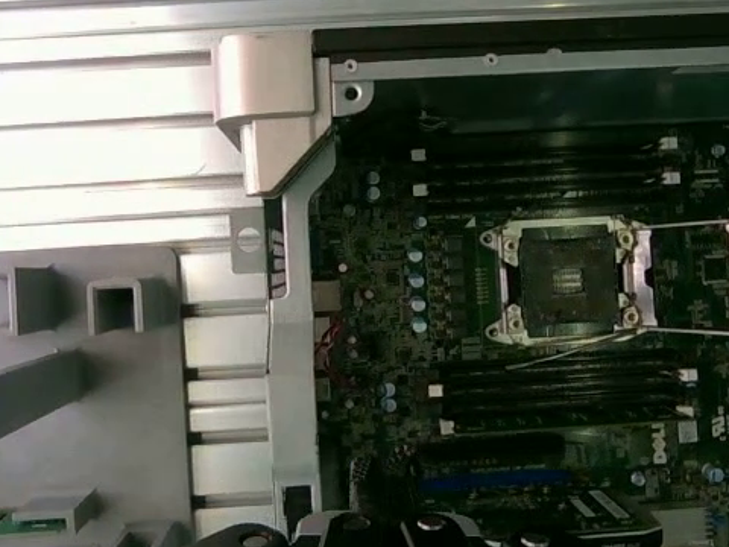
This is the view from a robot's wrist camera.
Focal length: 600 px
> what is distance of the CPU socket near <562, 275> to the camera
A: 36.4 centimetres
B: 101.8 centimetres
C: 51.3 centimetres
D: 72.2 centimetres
A
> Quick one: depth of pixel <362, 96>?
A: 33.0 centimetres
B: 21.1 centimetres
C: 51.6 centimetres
B
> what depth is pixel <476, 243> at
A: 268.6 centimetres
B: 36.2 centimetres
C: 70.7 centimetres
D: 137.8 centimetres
B
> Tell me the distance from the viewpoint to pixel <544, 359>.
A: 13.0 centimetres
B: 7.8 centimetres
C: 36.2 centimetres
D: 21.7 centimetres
C
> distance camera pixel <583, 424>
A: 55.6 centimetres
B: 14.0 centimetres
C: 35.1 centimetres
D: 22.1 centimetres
C
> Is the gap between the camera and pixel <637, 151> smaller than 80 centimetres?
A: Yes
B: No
A
